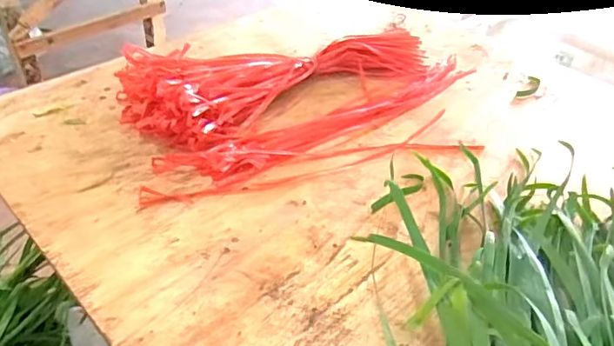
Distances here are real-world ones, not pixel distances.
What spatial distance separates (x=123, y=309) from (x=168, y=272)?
0.039 m

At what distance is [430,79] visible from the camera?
56.5cm

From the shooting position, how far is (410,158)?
467 mm

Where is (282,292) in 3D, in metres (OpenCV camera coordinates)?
(-0.018, 0.085, 0.346)

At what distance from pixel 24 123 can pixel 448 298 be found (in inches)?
16.32

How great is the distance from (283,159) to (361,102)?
13.7 centimetres

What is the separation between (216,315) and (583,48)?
1.040m

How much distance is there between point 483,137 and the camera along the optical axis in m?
0.503

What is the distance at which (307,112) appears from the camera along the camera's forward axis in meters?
0.522

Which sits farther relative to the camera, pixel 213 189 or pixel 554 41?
pixel 554 41

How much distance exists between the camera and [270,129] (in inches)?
19.00

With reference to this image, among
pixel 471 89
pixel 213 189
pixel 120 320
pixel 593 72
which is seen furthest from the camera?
pixel 593 72

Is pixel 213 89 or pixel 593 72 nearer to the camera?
pixel 213 89

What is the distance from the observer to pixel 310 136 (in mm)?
475

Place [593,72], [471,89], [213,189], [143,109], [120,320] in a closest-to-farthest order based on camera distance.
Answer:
1. [120,320]
2. [213,189]
3. [143,109]
4. [471,89]
5. [593,72]

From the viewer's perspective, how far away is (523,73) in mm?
608

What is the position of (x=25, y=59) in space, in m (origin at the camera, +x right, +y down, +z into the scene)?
(-0.723, -0.292, 1.256)

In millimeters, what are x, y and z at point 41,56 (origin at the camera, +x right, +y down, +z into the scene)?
(-698, -307, 1284)

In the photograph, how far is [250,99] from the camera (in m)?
0.480

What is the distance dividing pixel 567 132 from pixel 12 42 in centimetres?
124.6

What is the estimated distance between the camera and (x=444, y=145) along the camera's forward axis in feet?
1.594

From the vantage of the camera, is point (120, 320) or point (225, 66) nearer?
point (120, 320)
